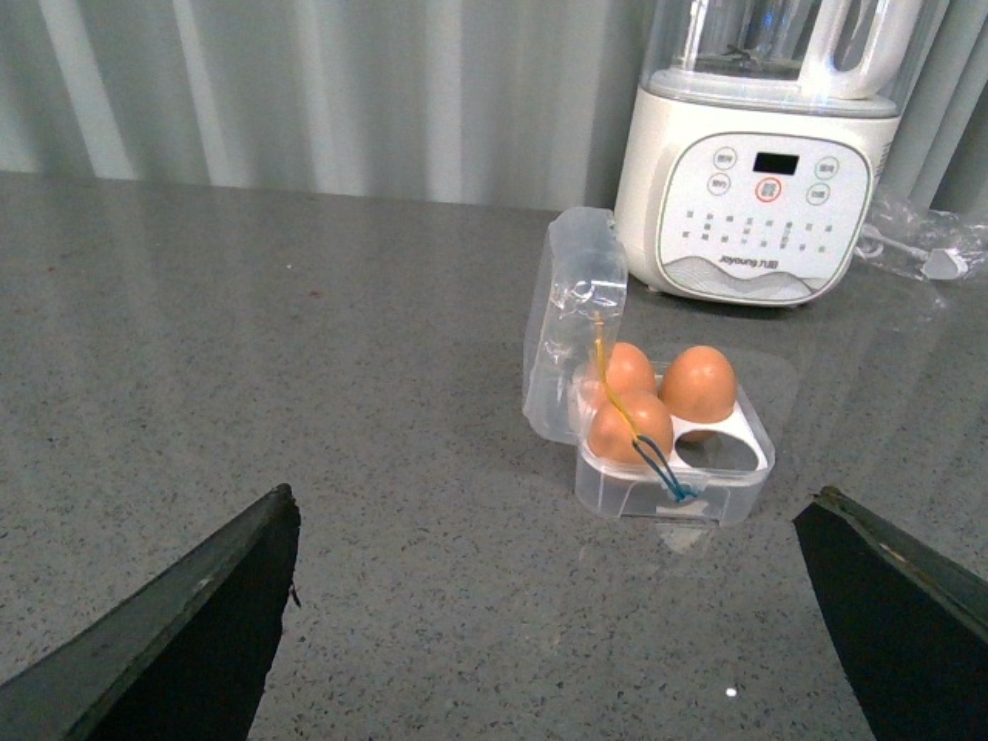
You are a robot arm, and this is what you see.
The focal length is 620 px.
In the gripper's forward direction, the gap from the tips to the egg @ 698,389 measures 0.212 meters.
In this image, the egg @ 698,389 sits on the gripper's right.
